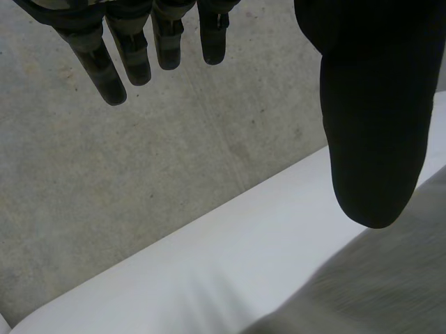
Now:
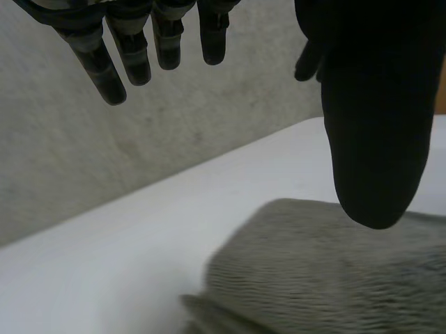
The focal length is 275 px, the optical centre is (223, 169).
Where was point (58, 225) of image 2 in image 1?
[189, 223]
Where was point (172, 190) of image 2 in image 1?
[286, 183]
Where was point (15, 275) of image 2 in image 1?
[174, 262]
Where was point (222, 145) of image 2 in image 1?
[321, 138]
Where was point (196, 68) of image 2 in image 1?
[289, 68]
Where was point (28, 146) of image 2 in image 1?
[161, 156]
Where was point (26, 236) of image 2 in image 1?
[166, 235]
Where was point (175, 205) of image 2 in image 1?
[298, 193]
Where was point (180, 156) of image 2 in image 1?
[284, 153]
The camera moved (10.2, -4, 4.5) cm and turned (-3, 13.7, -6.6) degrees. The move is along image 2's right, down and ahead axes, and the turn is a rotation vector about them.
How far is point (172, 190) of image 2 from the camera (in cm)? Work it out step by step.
In image 1: (286, 183)
Lens distortion: small
Corrected for the turn = (286, 183) rotated by (3, -13.7, 6.6) degrees = (218, 172)
Parallax in x = 218 - 172 = 46 px
Pixels from centre = 218 - 223 = -5 px
Depth = (focal length · move right - pixels from centre · move ahead) / parallax = (275 · 10.2 - (-5) · 4.5) / 46 = (2805 - (-22.5)) / 46 = 2827.5 / 46 = 61.5 cm
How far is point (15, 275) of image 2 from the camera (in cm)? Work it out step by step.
In image 1: (174, 262)
Lens distortion: small
Corrected for the turn = (174, 262) rotated by (3, -13.7, 6.6) degrees = (93, 242)
Parallax in x = 93 - 15 = 78 px
Pixels from centre = 93 - 223 = -130 px
Depth = (focal length · move right - pixels from centre · move ahead) / parallax = (275 · 10.2 - (-130) · 4.5) / 78 = (2805 - (-585)) / 78 = 3390 / 78 = 43.5 cm
